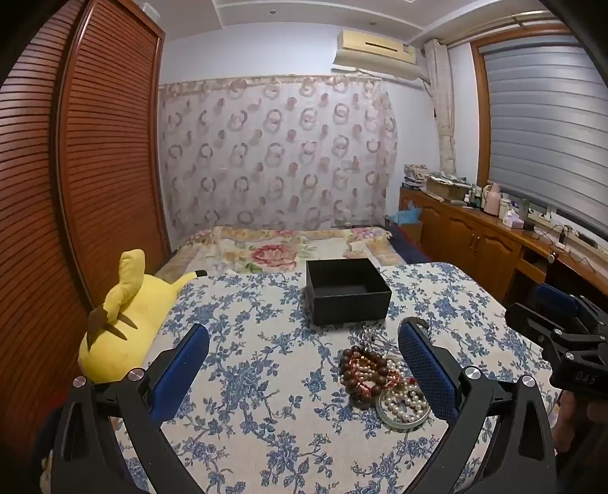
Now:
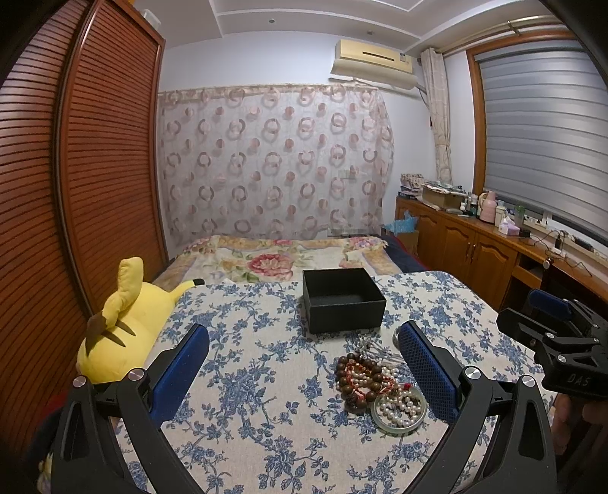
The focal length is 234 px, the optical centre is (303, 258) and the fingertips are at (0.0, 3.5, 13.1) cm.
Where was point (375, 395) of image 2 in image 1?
[380, 389]
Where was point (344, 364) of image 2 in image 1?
[348, 357]
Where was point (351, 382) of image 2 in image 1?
[355, 376]
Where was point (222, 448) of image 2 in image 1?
[223, 443]
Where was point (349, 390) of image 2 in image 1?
[354, 383]
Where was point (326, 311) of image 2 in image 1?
[330, 302]
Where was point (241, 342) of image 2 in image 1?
[243, 334]
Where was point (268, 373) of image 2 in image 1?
[271, 366]
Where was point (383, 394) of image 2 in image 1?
[388, 388]
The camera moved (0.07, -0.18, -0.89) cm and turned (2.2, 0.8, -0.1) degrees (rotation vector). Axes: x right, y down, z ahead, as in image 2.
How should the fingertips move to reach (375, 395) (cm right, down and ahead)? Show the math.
In image 1: (380, 389)
Lens distortion: too large to triangulate
Depth ≈ 23.5 cm
Right of the camera ≈ 8.5 cm
Down from the camera ≈ 16.4 cm
Offset = (right, down, depth) − fingertips = (8.5, 16.4, 23.5) − (0.0, 3.5, 13.1) = (8.5, 12.9, 10.4) cm
Between the fingers? no
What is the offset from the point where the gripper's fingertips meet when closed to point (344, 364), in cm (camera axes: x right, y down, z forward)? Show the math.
In image 1: (348, 357)
Lens distortion: small
With the camera's turn undone = (348, 357) rotated by (-2.2, -0.8, 0.1) degrees = (345, 368)
Disparity in y = 368 − 364 = 4 px, too small to triangulate
Depth ≈ 29.8 cm
Right of the camera ≈ 5.6 cm
Down from the camera ≈ 14.7 cm
Offset = (right, down, depth) − fingertips = (5.6, 14.7, 29.8) − (0.0, 3.5, 13.1) = (5.6, 11.2, 16.7) cm
Between the fingers? no
